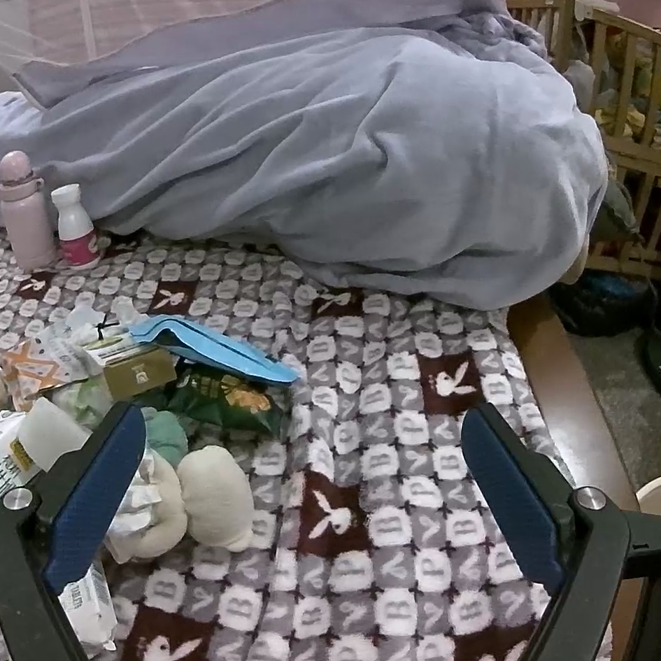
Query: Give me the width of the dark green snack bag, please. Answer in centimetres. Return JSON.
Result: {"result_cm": 3.9}
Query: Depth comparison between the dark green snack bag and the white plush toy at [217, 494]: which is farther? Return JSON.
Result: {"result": "dark green snack bag"}
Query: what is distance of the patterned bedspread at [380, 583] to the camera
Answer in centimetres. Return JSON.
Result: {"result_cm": 19.3}
